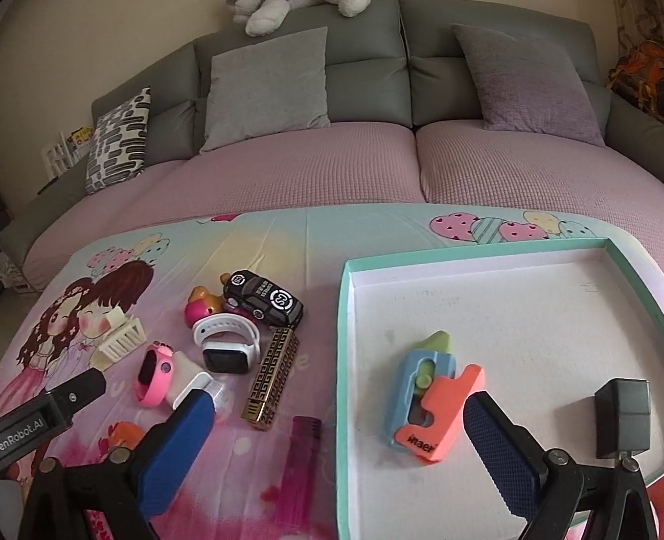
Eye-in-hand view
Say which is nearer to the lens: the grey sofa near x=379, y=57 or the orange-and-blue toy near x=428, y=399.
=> Closer: the orange-and-blue toy
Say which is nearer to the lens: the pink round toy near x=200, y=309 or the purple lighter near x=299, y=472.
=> Closer: the purple lighter
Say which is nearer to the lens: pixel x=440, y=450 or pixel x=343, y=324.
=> Closer: pixel x=440, y=450
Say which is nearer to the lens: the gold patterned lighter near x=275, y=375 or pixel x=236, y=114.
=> Closer: the gold patterned lighter near x=275, y=375
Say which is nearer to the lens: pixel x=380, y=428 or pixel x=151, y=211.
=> Closer: pixel x=380, y=428
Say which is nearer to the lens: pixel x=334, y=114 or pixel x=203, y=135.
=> Closer: pixel x=334, y=114
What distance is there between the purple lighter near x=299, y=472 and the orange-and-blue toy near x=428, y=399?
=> The distance is about 0.09 m.
